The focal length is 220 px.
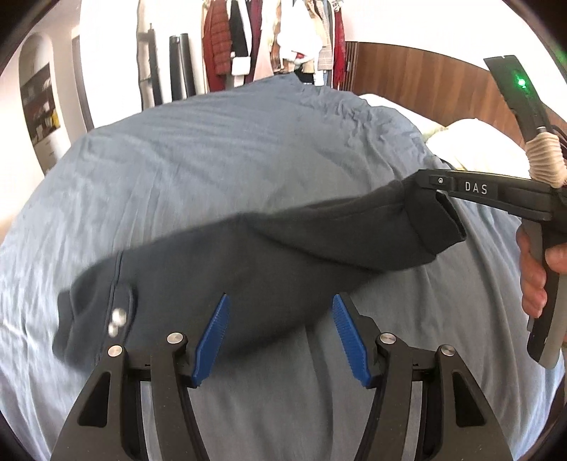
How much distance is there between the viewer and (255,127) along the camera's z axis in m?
0.59

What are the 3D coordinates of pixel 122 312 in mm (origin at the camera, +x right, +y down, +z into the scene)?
(-168, 76, 176)

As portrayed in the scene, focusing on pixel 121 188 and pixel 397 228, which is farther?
pixel 121 188

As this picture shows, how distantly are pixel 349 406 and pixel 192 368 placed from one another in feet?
0.53

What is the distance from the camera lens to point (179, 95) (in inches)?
48.92

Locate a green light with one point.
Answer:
(521, 83)

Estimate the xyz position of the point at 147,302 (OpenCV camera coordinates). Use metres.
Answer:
(-0.140, 0.064, 0.192)

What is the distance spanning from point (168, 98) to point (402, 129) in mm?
1622

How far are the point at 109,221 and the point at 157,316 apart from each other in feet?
0.85

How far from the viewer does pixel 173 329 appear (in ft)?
0.53

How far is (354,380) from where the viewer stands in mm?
163

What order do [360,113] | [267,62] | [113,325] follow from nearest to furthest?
[113,325] → [360,113] → [267,62]

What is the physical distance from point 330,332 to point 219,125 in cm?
66.8

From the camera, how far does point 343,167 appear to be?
436 millimetres

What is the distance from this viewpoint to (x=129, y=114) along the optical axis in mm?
1157

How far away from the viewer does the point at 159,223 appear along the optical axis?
12.08 inches

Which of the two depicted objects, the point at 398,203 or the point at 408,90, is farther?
the point at 408,90

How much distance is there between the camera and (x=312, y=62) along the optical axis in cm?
104.0
